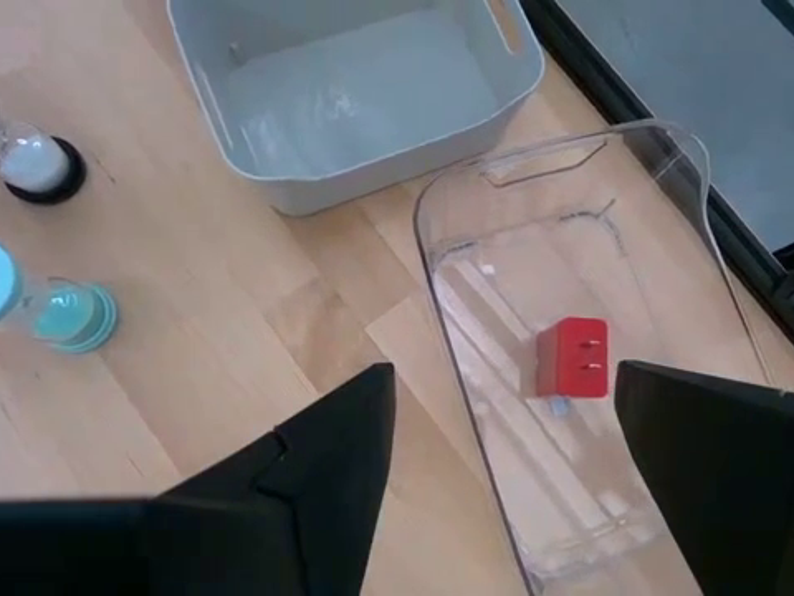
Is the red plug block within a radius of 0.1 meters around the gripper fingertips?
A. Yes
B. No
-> B
